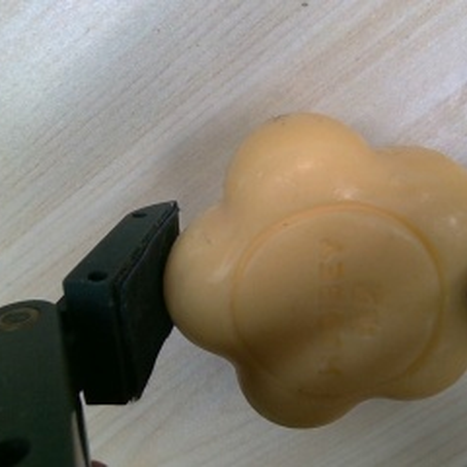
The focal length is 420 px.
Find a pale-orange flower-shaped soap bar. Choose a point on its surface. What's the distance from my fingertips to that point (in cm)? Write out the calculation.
Where the fingertips would meet: at (327, 241), depth ~ 11.2 cm
Pale-orange flower-shaped soap bar: at (322, 269), depth ~ 7.3 cm
Forward = object depth - fingertip depth = 7.3 - 11.2 = -3.9 cm
Right of the fingertips ~ -0.4 cm
Down from the fingertips ~ 0.4 cm
Straight-line distance = sqrt(forward**2 + right**2 + down**2) = sqrt((-3.9)**2 + (-0.4)**2 + 0.4**2) = 3.9 cm
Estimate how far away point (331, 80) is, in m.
0.11
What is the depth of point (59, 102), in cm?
10.7
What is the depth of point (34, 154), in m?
0.11
